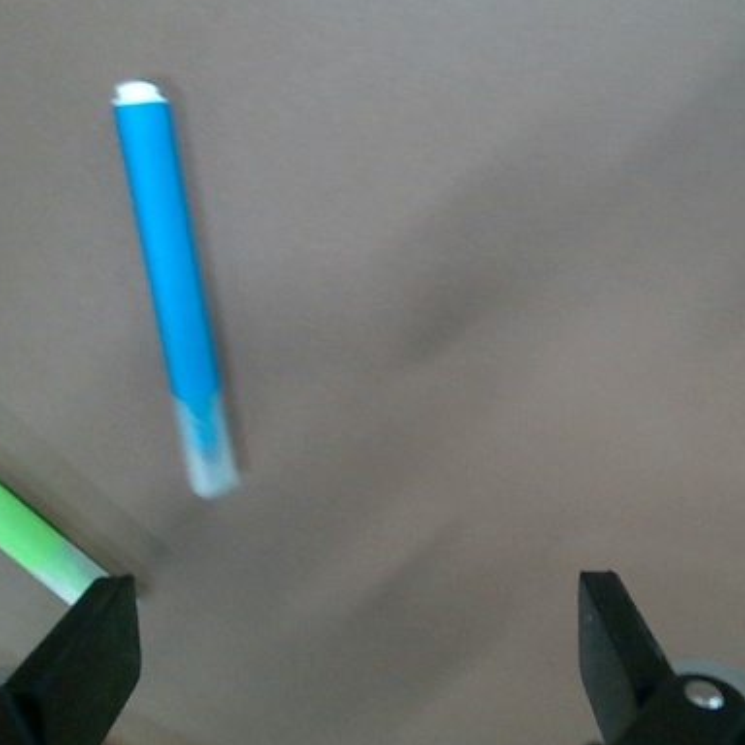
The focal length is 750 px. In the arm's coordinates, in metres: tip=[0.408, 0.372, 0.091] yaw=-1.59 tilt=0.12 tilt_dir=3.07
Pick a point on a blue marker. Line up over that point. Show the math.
Blue marker: at (142, 111)
Where the gripper would land: (374, 426)
Offset right in the picture ≈ -0.063 m
Offset up in the picture ≈ 0.103 m
Picture right, in the arm's axes = (cos(yaw), sin(yaw)) = (cos(-1.59), sin(-1.59)) = (-0.019, -1.000)
Picture up, in the arm's axes = (-sin(yaw), cos(yaw)) = (1.000, -0.019)
Move = offset right · picture right + offset up · picture up = -0.063 · (-0.019, -1.000) + 0.103 · (1.000, -0.019) = (0.104, 0.061) m
Goal = tip + move = (0.408, 0.372) + (0.104, 0.061) = (0.512, 0.433) m
Length of the move = √(0.104² + 0.061²) = 0.121 m
Already lined up (within 0.02 m)? 0.121 ≥ 0.02, so no
